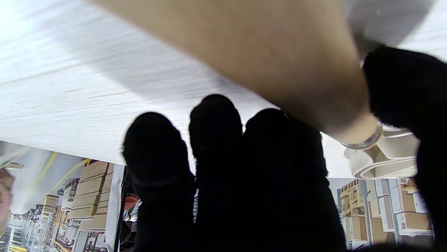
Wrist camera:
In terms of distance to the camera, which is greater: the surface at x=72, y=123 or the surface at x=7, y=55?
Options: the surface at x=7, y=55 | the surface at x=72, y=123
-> the surface at x=72, y=123
